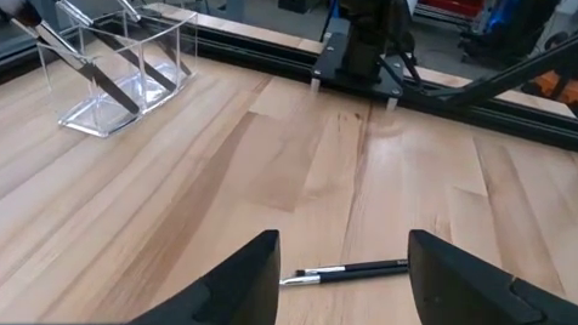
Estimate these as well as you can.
### camera to the spot at pixel (239,21) distance pls
I'd estimate 2.178 metres.

### How far off is the spot at pixel (475,144) from whoever took this picture?
The camera is 0.489 metres from the spot at pixel (475,144).

### Work out how far the spot at pixel (130,11) is from the spot at pixel (239,21).
~1.840 metres

### So how far away from us is the spot at pixel (255,108) in this picture?
Close to 0.476 metres.

